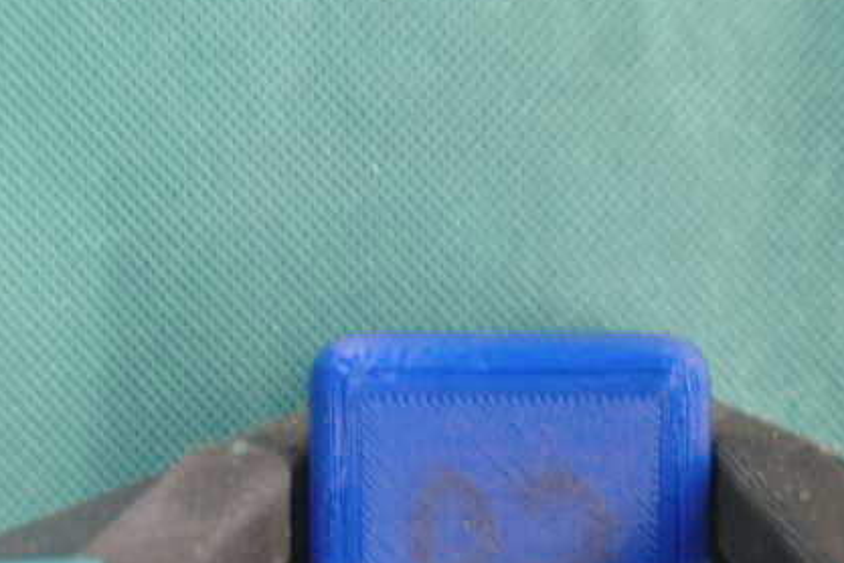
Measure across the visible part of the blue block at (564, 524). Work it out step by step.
Real size ≈ 4.0 cm
Edge pixels: (310, 524), (709, 524)
Apparent size = 709 - 310 = 399 px
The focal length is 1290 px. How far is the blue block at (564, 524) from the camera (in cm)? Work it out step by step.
Depth = focal length * real size / apparent size = 1290 * 4.0 / 399 = 12.9 cm
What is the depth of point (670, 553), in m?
0.130
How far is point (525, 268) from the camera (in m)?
0.171
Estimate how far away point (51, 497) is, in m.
0.172
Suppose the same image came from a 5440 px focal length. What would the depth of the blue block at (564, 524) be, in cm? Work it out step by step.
Depth = focal length * real size / apparent size = 5440 * 4.0 / 399 = 54.5 cm
